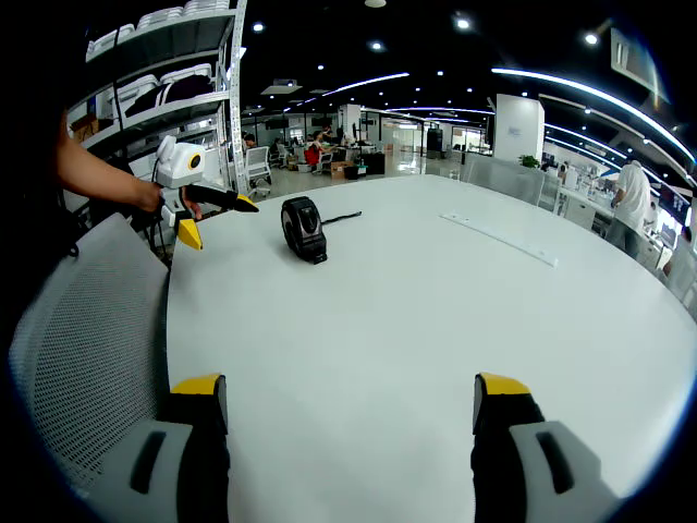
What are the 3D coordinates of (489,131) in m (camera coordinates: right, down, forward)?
(3.395, -3.445, 4.216)

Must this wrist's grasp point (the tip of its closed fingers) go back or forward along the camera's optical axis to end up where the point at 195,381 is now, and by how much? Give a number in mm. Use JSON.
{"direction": "back", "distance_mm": 40}

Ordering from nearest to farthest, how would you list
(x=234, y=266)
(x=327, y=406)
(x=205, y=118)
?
(x=327, y=406), (x=234, y=266), (x=205, y=118)

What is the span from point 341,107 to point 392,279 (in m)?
6.54

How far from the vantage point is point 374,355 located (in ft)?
0.67

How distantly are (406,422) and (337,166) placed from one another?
491.7 cm

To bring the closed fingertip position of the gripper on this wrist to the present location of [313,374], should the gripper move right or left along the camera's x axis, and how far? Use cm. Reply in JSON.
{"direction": "left", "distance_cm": 3.9}

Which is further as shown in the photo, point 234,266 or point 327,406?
point 234,266

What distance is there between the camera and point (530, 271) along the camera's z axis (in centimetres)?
31.4

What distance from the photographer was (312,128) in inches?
211.93

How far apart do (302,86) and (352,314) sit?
602.9 cm

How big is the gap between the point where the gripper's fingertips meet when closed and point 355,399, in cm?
5.9

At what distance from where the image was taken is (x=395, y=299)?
27.1 centimetres

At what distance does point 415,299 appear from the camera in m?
0.27

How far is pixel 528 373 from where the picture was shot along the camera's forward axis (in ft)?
0.53

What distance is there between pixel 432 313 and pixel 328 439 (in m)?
0.17

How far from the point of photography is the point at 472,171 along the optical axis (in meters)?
1.00

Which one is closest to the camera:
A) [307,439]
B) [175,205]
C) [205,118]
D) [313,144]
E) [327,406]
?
[307,439]

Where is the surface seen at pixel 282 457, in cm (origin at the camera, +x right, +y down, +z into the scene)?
(-5.0, 13.4, 12.0)

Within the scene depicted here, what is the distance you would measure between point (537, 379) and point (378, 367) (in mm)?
166

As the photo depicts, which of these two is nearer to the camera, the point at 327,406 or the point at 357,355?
the point at 327,406

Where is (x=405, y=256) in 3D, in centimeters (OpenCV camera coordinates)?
(8.3, -2.1, 35.7)

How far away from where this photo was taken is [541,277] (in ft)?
0.98

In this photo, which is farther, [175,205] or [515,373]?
[175,205]

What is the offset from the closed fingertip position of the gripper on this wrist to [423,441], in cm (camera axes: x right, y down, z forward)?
(4.8, 6.5, 0.4)

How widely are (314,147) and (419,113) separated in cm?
310.2

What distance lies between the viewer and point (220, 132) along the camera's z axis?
1.25 m
